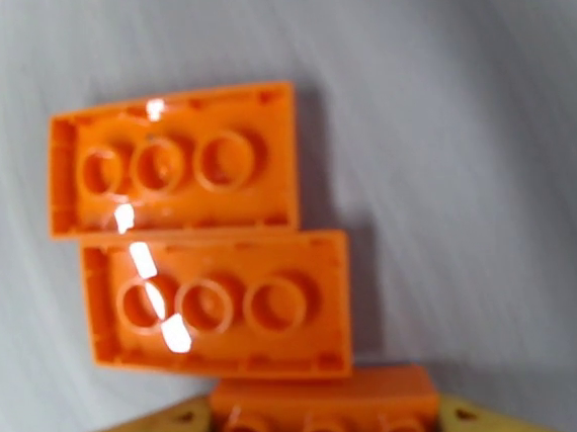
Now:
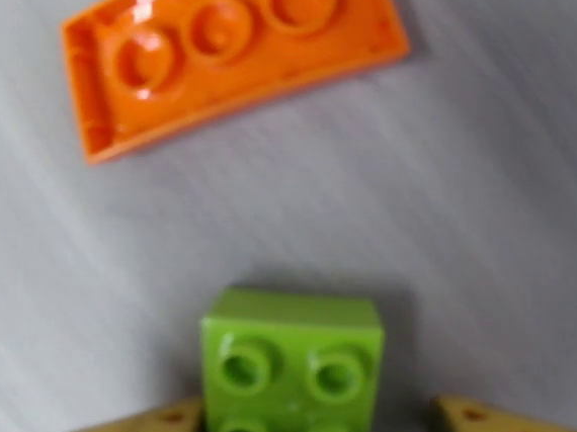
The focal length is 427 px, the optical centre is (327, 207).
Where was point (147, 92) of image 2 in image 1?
[149, 341]
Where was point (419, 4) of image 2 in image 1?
[390, 324]
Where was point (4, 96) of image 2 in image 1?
[31, 249]
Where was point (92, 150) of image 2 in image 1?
[102, 360]
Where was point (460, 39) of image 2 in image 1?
[413, 360]
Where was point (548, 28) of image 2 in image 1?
[500, 356]
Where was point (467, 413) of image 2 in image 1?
on the gripper
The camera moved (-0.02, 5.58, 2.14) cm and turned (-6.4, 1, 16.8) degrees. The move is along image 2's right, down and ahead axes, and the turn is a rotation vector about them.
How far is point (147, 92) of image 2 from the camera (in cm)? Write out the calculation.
Match in image 1: (149, 341)
Lens distortion: too large to triangulate
Estimated depth ≈ 7.5 cm
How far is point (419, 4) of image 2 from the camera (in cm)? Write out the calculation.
Match in image 1: (390, 324)
Lens distortion: too large to triangulate
Estimated depth ≈ 8.2 cm
